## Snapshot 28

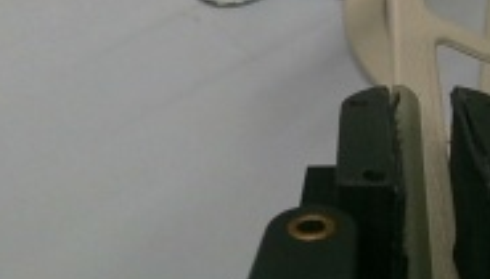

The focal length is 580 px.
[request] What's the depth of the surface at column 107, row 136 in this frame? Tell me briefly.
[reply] 24.7 cm or so.
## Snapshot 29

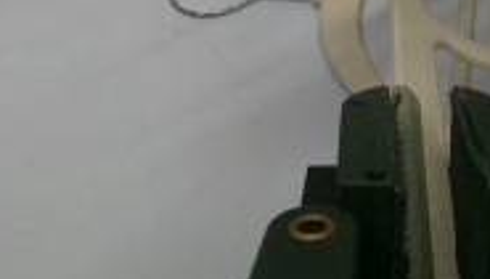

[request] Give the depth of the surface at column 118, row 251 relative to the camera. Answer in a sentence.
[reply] It's about 22.0 cm away.
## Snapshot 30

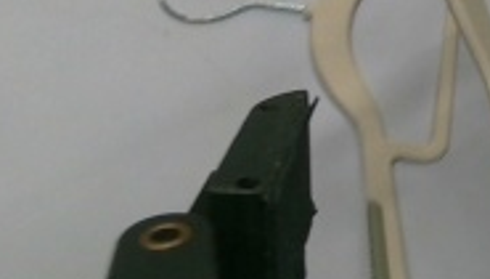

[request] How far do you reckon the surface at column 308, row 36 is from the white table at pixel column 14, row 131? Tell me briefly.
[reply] About 13.2 cm apart.
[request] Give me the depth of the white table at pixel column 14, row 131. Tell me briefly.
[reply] Depth: 25.9 cm.
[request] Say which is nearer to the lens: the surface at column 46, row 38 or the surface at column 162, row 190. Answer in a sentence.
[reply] The surface at column 162, row 190 sits closer.
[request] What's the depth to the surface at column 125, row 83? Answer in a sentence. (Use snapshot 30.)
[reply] Its depth is about 26.8 cm.
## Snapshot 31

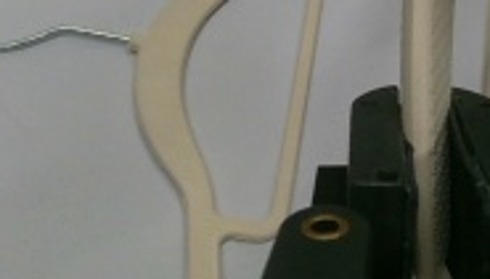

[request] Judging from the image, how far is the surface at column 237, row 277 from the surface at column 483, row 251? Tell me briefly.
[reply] About 13.7 cm.
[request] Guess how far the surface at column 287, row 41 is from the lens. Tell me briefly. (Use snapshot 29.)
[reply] Roughly 26.3 cm.
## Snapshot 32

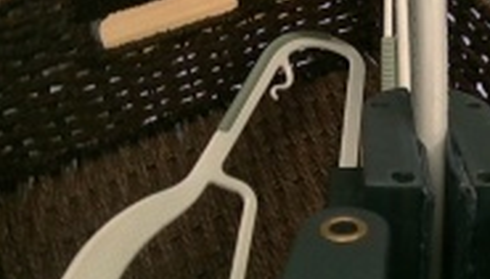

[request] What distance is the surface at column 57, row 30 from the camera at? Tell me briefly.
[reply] About 31.0 cm.
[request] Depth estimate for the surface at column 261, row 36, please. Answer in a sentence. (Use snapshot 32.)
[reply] It's about 35.9 cm away.
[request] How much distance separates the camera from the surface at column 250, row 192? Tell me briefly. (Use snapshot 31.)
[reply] 22.0 cm from the camera.
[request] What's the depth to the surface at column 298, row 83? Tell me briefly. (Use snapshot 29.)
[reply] Close to 24.7 cm.
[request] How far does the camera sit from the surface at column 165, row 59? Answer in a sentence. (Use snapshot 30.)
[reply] It's 27.4 cm away.
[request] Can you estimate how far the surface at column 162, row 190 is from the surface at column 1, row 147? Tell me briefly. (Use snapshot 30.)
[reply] About 7.1 cm, straight-line.
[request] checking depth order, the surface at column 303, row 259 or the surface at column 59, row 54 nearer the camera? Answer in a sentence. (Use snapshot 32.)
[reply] That's the surface at column 303, row 259.
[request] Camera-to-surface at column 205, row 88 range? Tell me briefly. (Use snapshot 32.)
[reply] Estimated at 37.0 cm.
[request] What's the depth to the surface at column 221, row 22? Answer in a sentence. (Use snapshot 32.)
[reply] I'd say 34.3 cm.
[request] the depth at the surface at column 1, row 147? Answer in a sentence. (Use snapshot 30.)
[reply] It's 25.5 cm away.
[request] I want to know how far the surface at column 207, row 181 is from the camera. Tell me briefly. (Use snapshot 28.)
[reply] Approximately 22.3 cm.
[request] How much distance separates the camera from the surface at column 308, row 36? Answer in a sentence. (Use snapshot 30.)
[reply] The camera is 27.4 cm from the surface at column 308, row 36.
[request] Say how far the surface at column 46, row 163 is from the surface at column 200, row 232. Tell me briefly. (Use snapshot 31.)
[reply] Close to 6.1 cm.
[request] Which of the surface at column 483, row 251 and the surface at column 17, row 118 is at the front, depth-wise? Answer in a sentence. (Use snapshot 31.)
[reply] The surface at column 483, row 251 sits closer.
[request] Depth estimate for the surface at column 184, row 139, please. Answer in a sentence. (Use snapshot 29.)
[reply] I'd say 24.4 cm.
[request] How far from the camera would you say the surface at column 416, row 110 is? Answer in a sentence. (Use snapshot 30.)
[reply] It's roughly 24.0 cm from the lens.
